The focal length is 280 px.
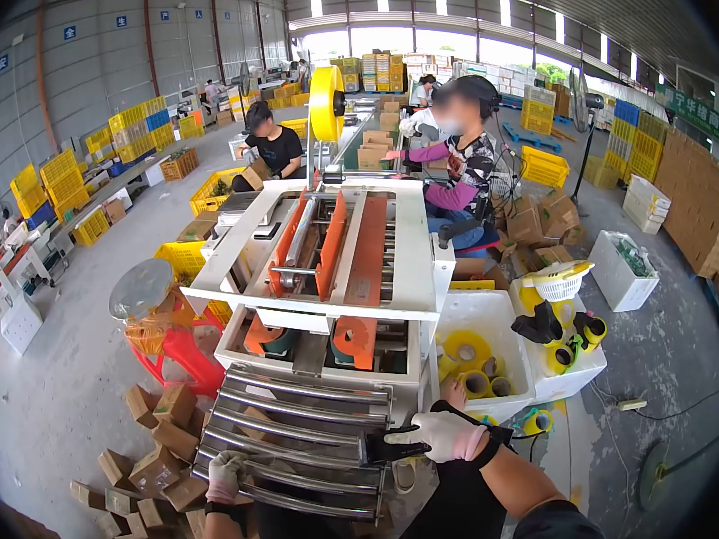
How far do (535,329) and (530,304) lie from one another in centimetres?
16.4

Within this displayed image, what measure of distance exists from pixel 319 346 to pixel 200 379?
699 mm

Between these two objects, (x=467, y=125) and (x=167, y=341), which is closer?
(x=167, y=341)

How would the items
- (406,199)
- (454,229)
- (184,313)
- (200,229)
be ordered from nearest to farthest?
(454,229) < (406,199) < (184,313) < (200,229)

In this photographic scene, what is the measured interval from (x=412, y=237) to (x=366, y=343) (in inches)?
10.63

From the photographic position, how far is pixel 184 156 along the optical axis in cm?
359.7

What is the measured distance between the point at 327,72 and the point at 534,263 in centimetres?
175.1

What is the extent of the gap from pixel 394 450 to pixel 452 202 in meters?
1.051

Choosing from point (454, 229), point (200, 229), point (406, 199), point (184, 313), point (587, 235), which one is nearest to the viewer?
point (454, 229)

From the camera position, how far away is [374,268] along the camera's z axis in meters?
0.773

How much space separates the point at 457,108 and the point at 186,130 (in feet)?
29.000

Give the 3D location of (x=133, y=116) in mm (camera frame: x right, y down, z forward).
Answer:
(-4901, -3312, 3758)

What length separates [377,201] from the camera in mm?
1042

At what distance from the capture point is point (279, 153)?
1.965m

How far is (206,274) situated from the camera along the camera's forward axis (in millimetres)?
567

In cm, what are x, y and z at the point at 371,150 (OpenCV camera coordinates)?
(8.3, -79.5, 172.7)

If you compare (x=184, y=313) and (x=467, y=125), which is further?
(x=467, y=125)

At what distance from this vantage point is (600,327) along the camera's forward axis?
0.773 metres

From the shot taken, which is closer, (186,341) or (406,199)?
(406,199)

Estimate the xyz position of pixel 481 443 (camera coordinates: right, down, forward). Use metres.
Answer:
(0.186, 0.263, 0.324)

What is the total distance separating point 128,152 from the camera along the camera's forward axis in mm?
3967

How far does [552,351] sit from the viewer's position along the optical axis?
0.804 meters

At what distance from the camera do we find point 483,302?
3.615ft
